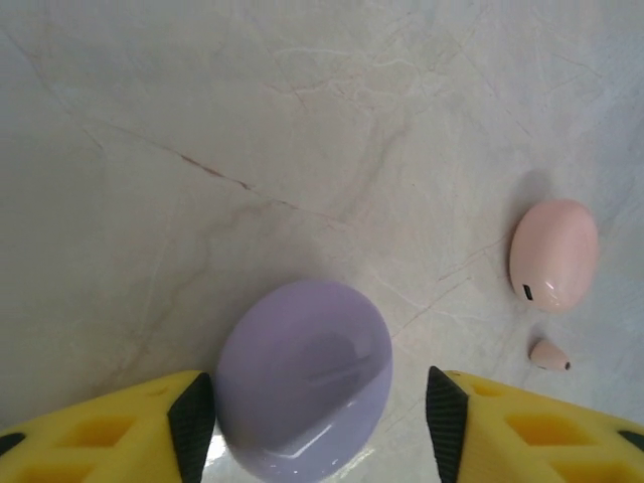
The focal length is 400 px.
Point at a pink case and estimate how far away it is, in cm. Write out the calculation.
Position in the image: (553, 253)
Endpoints: (540, 308), (567, 199)
Apparent size = sqrt((567 - 540)^2 + (308 - 199)^2) = 112 px
Real size: about 4.7 cm
Depth = focal length * real size / apparent size = 400 * 4.7 / 112 = 16.8 cm
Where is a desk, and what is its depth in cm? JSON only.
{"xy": [252, 151], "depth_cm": 9.6}
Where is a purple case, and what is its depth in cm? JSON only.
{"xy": [302, 387], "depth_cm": 8.7}
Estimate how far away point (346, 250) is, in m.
0.116
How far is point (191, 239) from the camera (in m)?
0.089
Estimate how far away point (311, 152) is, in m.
0.106
